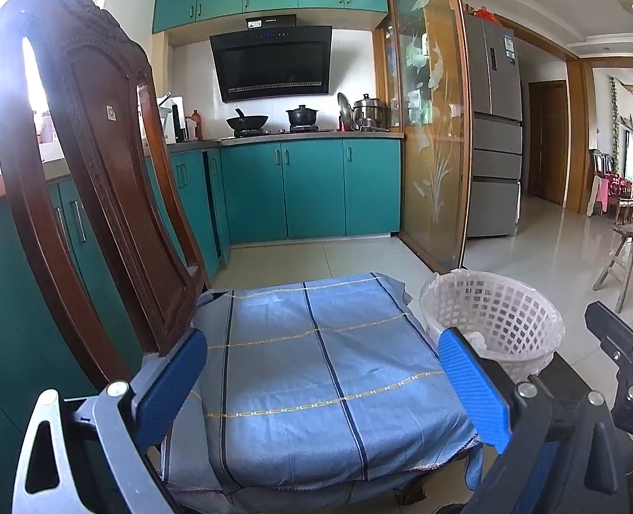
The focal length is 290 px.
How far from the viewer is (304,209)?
6.377ft

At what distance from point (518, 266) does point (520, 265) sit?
0.175 feet

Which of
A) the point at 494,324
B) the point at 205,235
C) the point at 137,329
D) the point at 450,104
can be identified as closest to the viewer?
the point at 137,329

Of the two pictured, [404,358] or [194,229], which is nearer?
[404,358]

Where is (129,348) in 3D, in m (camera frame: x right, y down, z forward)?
(-0.497, 0.245, 0.607)

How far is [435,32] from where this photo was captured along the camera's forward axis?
108.0 cm

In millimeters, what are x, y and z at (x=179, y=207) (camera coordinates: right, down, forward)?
(-271, -97, 511)

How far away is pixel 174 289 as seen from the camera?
1.359 feet

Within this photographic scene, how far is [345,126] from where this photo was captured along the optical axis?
1.881 m

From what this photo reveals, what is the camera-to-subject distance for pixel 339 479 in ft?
0.873

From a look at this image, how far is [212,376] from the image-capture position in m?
0.392

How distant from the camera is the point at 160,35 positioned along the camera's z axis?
1400 mm

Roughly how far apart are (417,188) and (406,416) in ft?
5.420

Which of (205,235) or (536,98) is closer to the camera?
(205,235)

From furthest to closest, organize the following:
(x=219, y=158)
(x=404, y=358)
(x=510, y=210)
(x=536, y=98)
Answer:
(x=536, y=98)
(x=510, y=210)
(x=219, y=158)
(x=404, y=358)

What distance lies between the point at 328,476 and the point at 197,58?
272.4 cm

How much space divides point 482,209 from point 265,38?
6.758 feet

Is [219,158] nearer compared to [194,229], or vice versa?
[194,229]

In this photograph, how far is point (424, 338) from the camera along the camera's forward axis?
1.418ft

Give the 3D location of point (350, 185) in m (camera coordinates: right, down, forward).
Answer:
(0.235, -0.492, 1.910)

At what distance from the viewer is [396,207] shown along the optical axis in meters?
2.002

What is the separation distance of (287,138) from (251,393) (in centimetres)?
169.5

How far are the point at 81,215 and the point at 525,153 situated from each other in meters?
5.395
